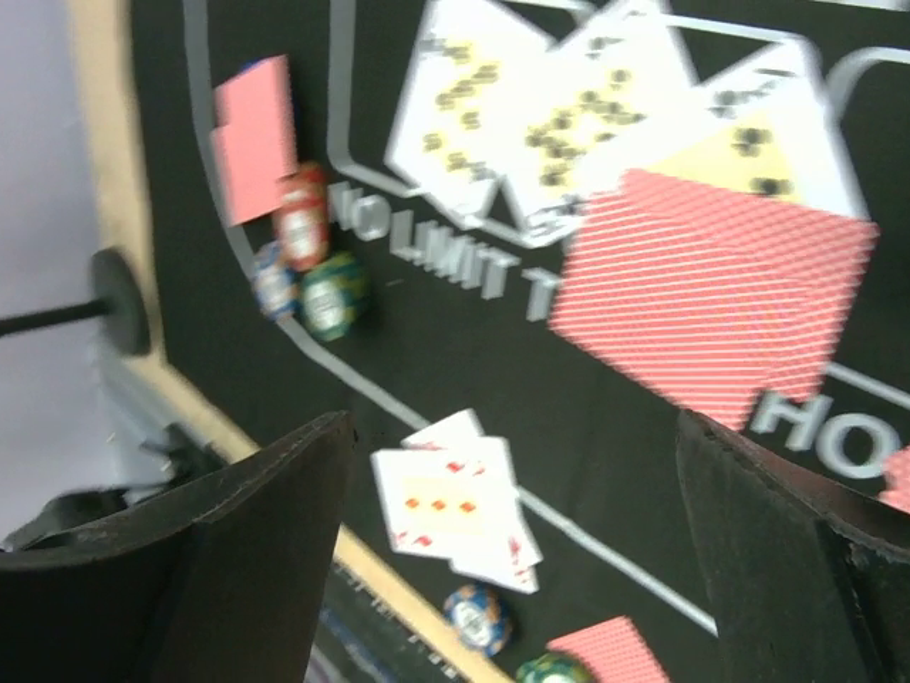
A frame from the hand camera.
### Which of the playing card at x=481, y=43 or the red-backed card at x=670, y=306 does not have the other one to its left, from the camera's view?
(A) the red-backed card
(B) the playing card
B

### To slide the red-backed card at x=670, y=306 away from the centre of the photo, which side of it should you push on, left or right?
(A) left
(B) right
A

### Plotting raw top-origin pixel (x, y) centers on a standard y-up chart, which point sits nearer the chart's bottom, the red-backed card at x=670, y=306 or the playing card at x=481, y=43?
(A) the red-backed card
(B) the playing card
B

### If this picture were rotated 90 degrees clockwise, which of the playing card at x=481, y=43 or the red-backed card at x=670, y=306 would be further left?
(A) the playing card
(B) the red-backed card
B

